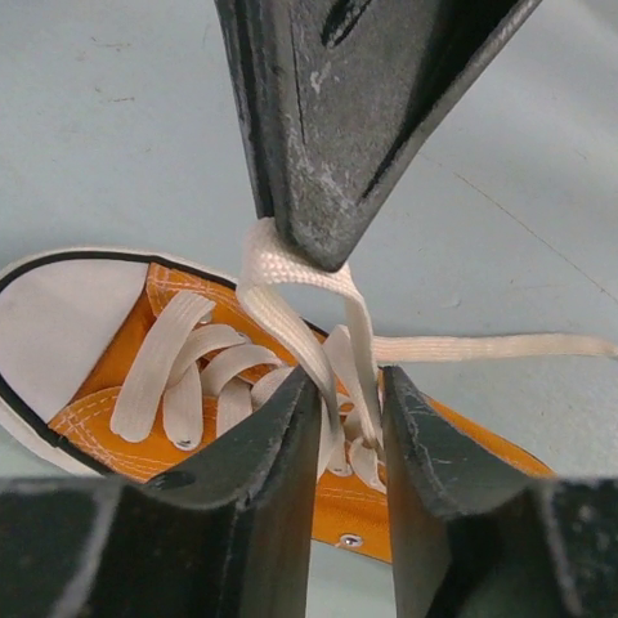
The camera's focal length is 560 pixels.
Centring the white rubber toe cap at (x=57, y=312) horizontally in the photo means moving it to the right.
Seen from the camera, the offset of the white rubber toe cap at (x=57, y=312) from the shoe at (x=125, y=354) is 0.9 inches left, 0.5 inches up and 0.0 inches back.
